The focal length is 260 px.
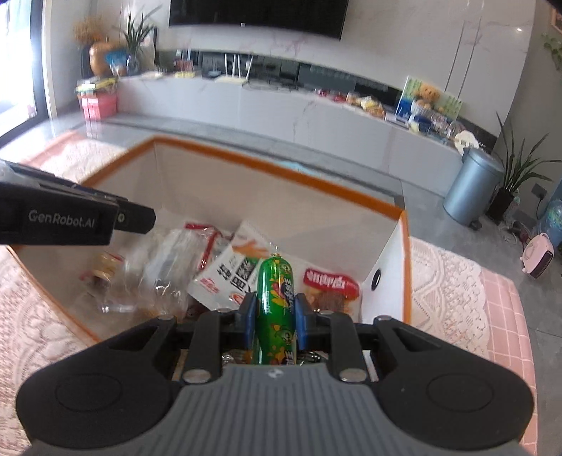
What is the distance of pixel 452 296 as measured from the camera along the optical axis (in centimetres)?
32.0

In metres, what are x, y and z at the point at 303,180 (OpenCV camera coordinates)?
(0.022, -0.046, 0.257)

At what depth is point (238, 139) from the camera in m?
1.54

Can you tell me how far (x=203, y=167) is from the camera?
28.6 centimetres

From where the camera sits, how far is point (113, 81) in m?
1.57

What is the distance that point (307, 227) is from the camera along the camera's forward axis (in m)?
0.29

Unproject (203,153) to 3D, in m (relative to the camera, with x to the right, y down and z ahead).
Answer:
(-0.085, -0.082, 0.276)

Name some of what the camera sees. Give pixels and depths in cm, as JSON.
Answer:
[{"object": "green sausage", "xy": [275, 299], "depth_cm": 13.2}]

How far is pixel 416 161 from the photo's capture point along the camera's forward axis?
4.529 feet

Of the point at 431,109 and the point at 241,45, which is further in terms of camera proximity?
the point at 241,45

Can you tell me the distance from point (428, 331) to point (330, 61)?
1639mm

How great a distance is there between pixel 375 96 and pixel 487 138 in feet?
2.75

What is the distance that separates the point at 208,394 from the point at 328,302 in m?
0.24

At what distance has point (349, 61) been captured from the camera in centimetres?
137.6

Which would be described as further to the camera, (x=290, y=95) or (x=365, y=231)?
(x=290, y=95)

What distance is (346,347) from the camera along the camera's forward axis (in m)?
0.07

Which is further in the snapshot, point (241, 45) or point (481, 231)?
point (241, 45)

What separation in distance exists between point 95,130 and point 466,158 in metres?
2.45
